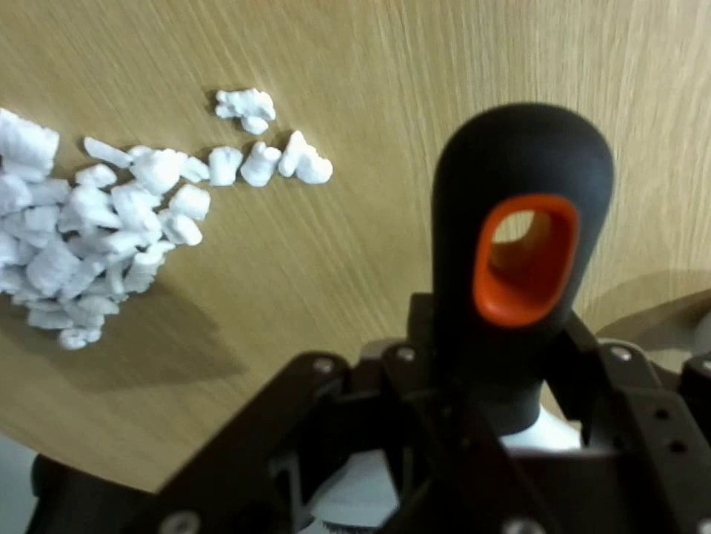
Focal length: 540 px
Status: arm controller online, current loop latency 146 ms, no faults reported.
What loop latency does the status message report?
The reported loop latency is 146 ms.
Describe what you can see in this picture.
A pile of small white chunks, which look like foam packing pieces, sits on a light wood-grain surface at the left, with a few pieces trailing off to the right. On the right, a black handle with an orange-lined hole stands up between dark gripper parts. Something white is partly visible beneath the gripper, and another pale object is cut off at the right edge.
Give me the direct distance from the point at [525, 149] to the surface at [517, 41].
0.225 m
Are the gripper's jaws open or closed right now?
The gripper looks closed around a black handle, rather than wide open.
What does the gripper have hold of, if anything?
It appears to be holding an object by its black handle, which has an orange-lined hole near the end.
